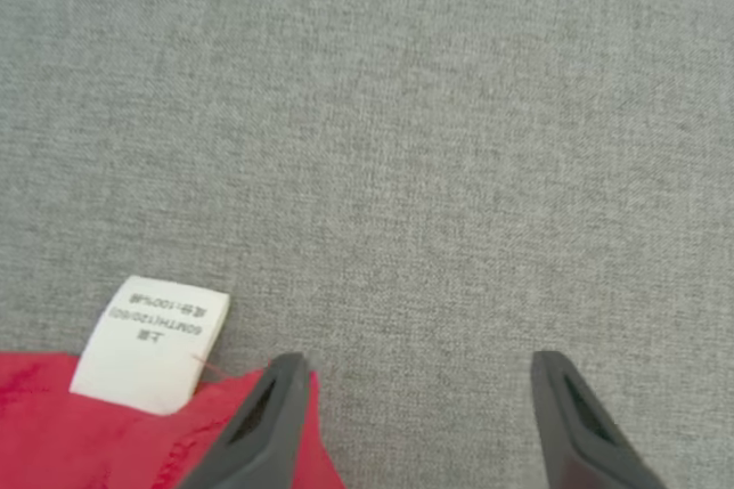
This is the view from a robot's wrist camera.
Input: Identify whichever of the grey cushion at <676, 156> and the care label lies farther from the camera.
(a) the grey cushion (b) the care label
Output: (a)
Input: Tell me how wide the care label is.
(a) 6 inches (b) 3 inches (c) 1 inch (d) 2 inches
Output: (c)
